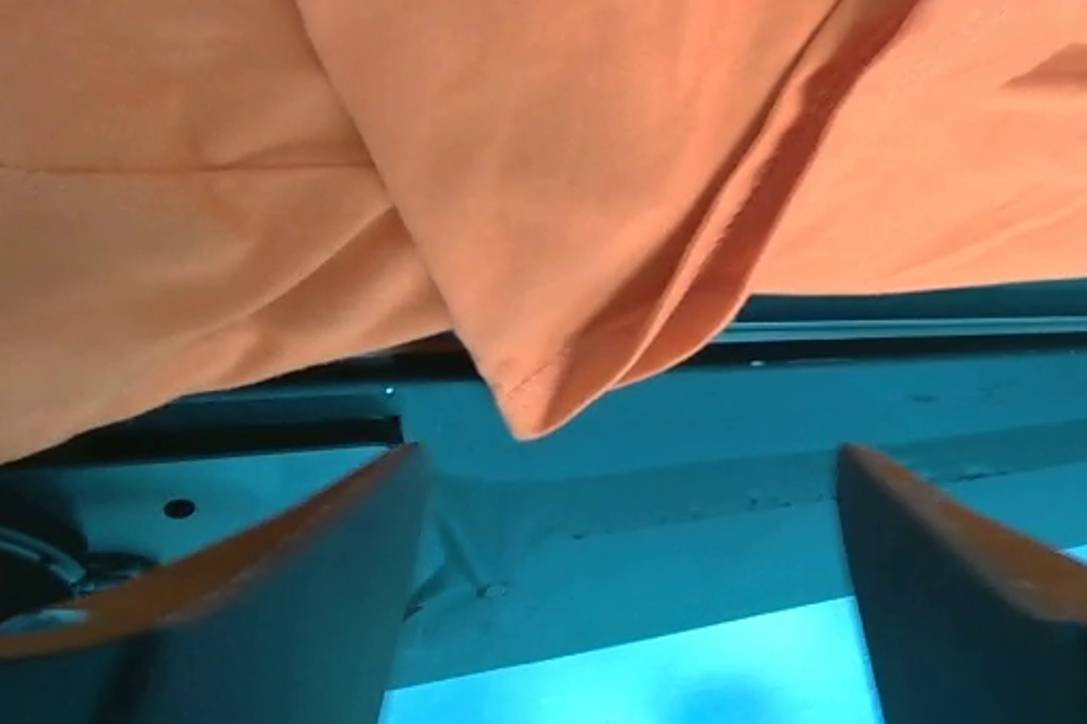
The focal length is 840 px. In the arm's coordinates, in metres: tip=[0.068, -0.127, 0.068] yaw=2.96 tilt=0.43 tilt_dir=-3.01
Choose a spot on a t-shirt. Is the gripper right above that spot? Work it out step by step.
T-shirt: at (537, 396)
Where the gripper would land: (544, 307)
Error right in the image ~ -0.003 m
Error up in the image ~ -0.028 m
Image right, in the arm's axes = (cos(yaw), sin(yaw)) = (cos(2.96), sin(2.96)) = (-0.984, 0.181)
Image up, in the arm's axes = (-sin(yaw), cos(yaw)) = (-0.181, -0.984)
Move = error right * image right + error up * image up = -0.003 * (-0.984, 0.181) + (-0.028) * (-0.181, -0.984) = (0.008, 0.027) m
Target = tip + move = (0.068, -0.127) + (0.008, 0.027) = (0.076, -0.100) m
Distance to move = sqrt(0.008**2 + 0.027**2) = 0.028 m
Lined up (within 0.02 m)? 0.028 >= 0.02, so no
